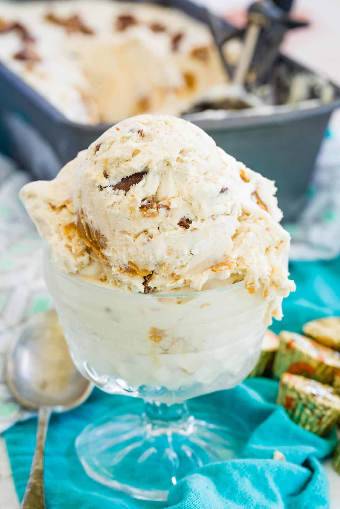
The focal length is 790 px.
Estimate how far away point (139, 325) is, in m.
0.289
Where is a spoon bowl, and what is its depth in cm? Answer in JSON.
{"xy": [45, 367], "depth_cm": 37.7}
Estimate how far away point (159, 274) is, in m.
0.289
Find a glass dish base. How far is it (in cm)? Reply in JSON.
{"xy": [156, 448], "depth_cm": 36.5}
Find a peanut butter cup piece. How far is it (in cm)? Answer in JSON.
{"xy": [129, 181], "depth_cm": 28.8}
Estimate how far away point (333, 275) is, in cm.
47.6
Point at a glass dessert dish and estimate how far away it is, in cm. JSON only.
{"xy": [158, 374], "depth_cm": 30.5}
